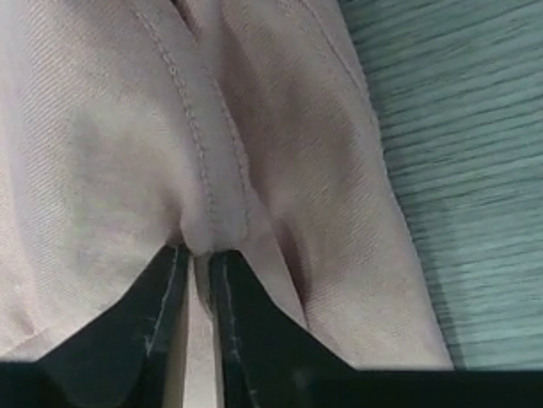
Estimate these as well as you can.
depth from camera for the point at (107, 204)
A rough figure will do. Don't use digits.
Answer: Fourteen centimetres.
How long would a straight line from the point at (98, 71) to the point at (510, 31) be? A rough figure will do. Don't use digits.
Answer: Eight centimetres.
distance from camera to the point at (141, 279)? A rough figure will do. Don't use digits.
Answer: Twelve centimetres.
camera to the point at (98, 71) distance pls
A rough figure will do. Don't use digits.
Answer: Thirteen centimetres.
